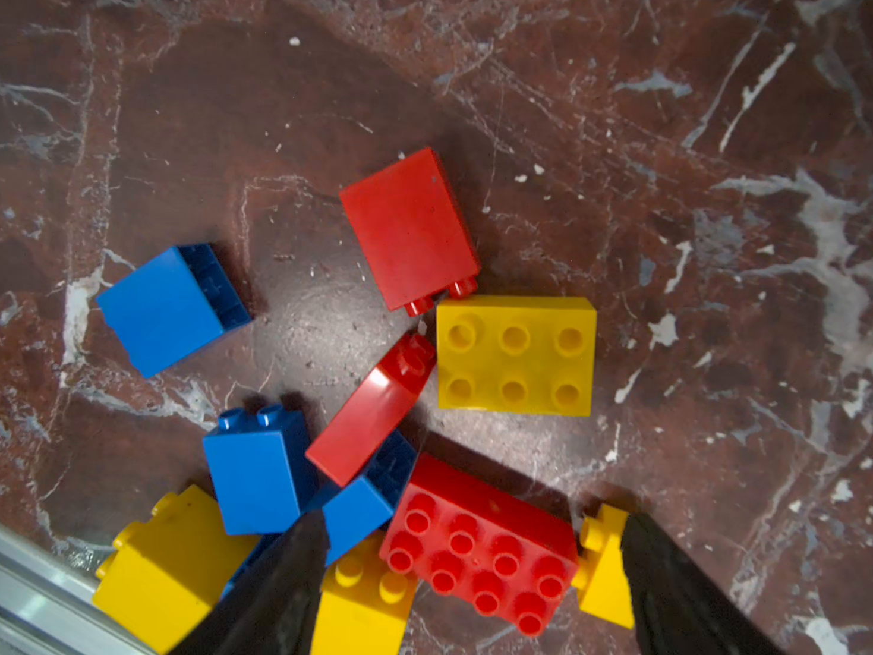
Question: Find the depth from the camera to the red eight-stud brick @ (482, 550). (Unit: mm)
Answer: about 138 millimetres

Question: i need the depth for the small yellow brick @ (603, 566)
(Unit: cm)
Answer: about 13.8 centimetres

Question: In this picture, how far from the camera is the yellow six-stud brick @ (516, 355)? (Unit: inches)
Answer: about 4.9 inches

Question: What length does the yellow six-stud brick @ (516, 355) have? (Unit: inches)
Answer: about 1.9 inches

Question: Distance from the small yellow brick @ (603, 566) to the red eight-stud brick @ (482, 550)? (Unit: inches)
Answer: about 1.7 inches

